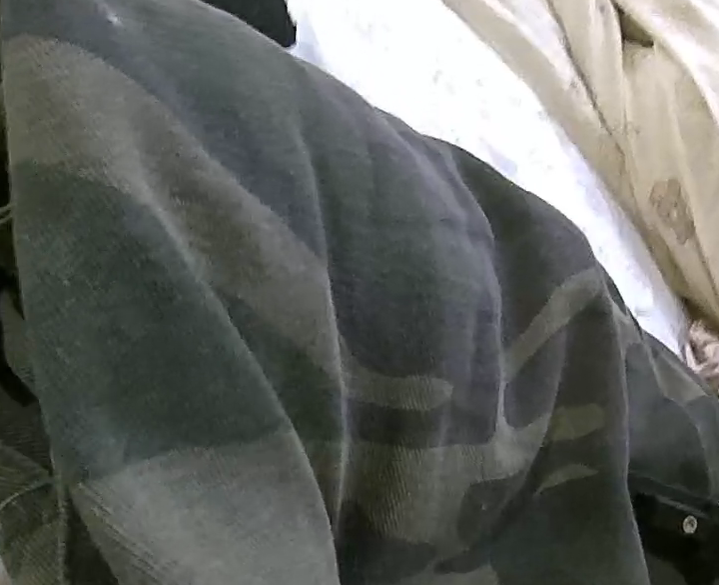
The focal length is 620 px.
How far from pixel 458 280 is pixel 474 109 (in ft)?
1.593

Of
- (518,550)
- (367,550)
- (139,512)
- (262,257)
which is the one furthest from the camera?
(518,550)

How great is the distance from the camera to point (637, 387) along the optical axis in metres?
0.196

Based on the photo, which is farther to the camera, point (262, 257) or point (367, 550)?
point (367, 550)

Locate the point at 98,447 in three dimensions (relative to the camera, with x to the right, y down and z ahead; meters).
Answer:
(-0.031, 0.018, 0.066)

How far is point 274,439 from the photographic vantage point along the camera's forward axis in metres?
0.081

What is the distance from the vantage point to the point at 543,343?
163 mm

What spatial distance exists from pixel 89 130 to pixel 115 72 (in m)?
0.013

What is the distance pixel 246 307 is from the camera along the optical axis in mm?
92

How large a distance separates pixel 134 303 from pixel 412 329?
67 millimetres

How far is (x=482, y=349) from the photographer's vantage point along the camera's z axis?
142mm

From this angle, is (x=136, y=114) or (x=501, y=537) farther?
(x=501, y=537)

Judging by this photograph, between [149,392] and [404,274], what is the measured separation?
0.229ft

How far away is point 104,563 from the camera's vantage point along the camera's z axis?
68 mm

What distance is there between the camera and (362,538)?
11.7 cm

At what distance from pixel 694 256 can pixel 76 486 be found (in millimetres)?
725

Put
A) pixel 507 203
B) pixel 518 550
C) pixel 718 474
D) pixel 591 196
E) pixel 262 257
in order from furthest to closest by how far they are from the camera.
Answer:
1. pixel 591 196
2. pixel 718 474
3. pixel 507 203
4. pixel 518 550
5. pixel 262 257

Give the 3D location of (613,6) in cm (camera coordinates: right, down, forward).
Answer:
(37.6, -41.4, 75.7)

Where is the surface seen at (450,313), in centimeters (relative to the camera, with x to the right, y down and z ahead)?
(2.0, 0.4, 13.5)

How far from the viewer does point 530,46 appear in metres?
0.740

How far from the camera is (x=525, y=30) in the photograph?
74.8 cm

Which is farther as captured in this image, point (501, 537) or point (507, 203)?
point (507, 203)

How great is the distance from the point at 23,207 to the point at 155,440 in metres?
0.036
